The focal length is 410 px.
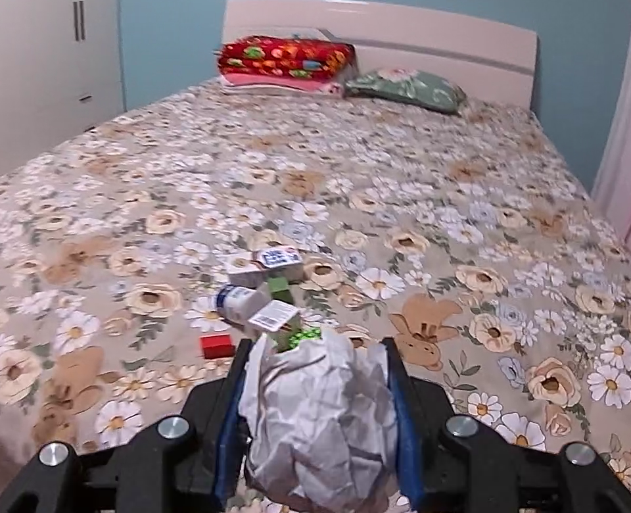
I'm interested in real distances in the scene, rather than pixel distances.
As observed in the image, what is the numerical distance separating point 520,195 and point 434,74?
1.08 meters

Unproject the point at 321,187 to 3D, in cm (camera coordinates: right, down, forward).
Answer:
(1.5, -16.5, 95.5)

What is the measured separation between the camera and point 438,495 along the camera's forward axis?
6.1cm

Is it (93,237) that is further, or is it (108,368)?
(93,237)

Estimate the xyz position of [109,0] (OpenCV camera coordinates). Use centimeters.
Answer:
(-143.4, -177.7, 212.1)

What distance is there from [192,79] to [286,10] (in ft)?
2.65

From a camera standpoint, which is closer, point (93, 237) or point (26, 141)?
point (93, 237)

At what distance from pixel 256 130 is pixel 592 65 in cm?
186.6

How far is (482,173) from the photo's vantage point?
1.11 meters

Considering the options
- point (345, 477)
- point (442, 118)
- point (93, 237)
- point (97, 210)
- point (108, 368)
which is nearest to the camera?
point (345, 477)

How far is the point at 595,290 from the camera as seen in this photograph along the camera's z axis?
641 millimetres

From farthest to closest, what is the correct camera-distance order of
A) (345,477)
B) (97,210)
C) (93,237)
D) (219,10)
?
(219,10) > (97,210) > (93,237) > (345,477)

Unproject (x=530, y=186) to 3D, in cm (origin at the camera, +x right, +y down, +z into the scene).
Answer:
(63.1, -20.4, 105.3)

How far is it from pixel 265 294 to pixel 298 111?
120.8 cm

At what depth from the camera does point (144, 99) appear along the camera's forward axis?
8.529 ft

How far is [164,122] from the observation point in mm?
1453

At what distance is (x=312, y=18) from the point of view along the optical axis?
2.00m

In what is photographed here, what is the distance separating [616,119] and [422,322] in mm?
2016

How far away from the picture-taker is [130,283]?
2.007 ft

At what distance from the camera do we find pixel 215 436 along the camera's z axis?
0.07 m

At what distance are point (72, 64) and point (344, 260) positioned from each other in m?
2.44

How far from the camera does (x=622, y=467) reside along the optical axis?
0.34 meters

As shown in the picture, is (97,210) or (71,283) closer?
(71,283)
